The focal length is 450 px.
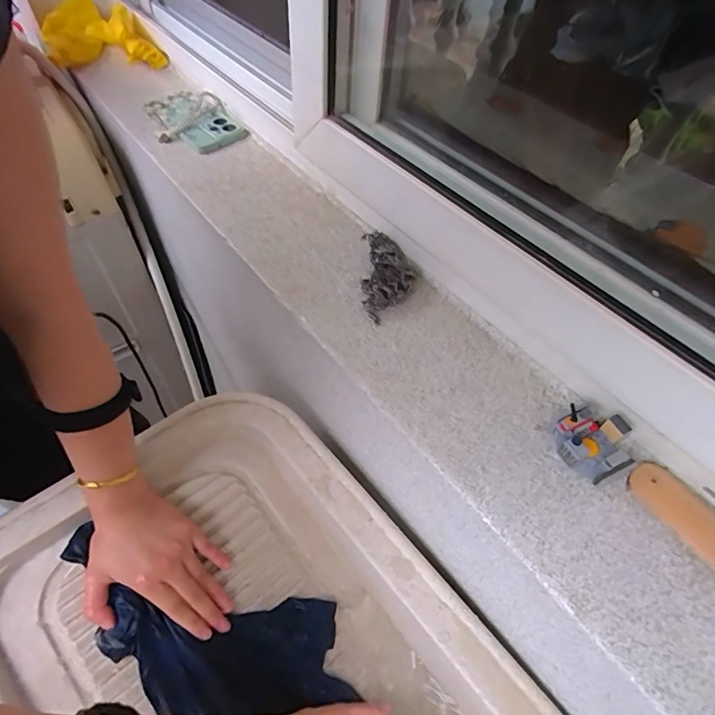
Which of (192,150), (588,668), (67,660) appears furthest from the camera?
(192,150)

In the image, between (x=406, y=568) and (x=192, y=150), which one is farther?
(x=192, y=150)

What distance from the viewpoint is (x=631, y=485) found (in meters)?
0.349

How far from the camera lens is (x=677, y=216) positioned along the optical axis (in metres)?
1.345

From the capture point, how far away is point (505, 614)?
0.391 metres

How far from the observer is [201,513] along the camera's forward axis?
496 millimetres

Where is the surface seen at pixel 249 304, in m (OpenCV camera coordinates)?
(-0.136, -0.067, 0.563)

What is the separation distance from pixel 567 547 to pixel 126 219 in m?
0.793

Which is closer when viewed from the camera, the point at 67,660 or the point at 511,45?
the point at 67,660

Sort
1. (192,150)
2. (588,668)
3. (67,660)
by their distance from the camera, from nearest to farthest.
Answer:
(588,668)
(67,660)
(192,150)

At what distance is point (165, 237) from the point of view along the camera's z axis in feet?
2.631

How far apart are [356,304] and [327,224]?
0.130 meters

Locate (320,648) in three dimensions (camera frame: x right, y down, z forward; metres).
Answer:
(-0.038, 0.302, 0.463)

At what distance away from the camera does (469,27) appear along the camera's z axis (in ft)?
5.637

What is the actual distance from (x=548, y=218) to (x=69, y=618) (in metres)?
0.583

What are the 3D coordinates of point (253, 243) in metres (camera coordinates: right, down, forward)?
(-0.119, -0.130, 0.510)

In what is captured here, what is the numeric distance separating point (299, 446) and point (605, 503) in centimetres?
30.6

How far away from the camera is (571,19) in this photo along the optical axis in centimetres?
190.2

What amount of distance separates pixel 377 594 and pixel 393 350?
0.271 metres

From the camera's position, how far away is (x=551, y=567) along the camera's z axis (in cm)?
31.9

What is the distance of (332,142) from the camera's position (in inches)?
18.88

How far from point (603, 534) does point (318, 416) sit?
328 millimetres

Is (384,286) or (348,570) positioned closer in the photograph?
(384,286)
